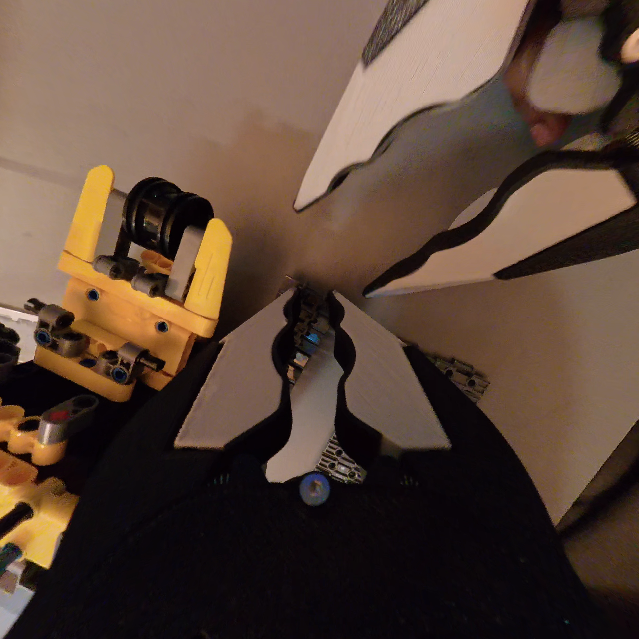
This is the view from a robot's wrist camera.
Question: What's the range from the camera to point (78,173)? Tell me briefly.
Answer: 17.3 cm from the camera.

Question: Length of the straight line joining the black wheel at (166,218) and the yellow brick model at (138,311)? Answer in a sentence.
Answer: The distance is about 4.1 cm.

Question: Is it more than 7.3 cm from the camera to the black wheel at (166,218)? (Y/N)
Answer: Y

